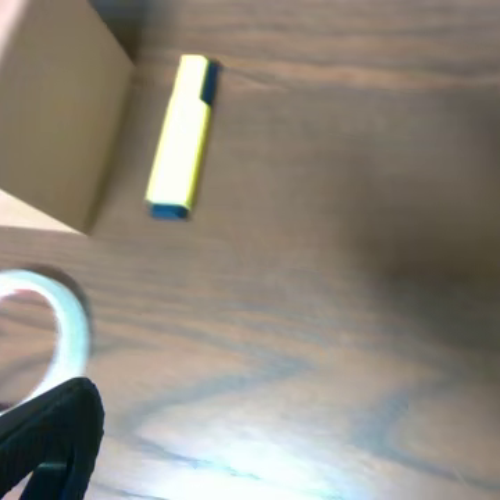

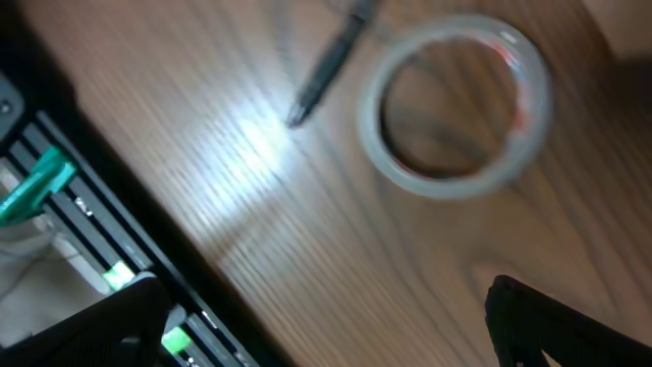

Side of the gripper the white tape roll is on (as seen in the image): right
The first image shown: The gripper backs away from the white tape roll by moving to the right.
